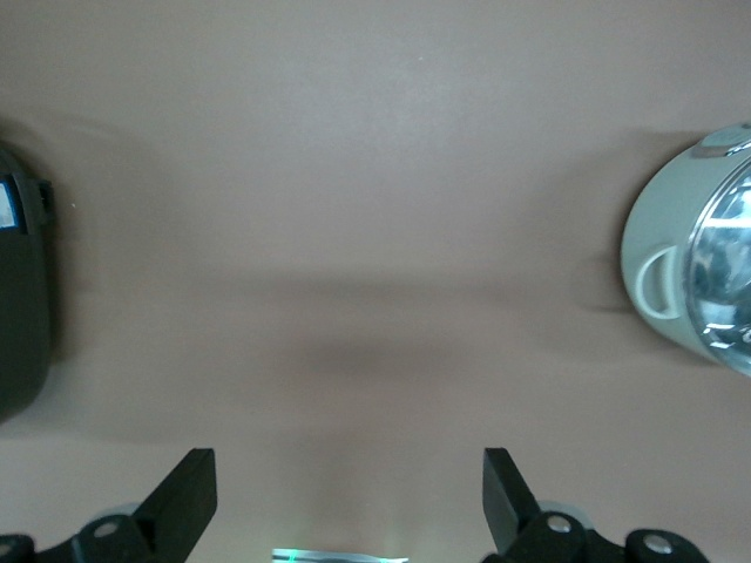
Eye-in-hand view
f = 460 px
fingers to the lid at (718, 266) forward along the gripper's pointing direction = 0.256 m
TCP centering move for the lid at (718, 266) = 0.322 m to the right; 0.058 m up
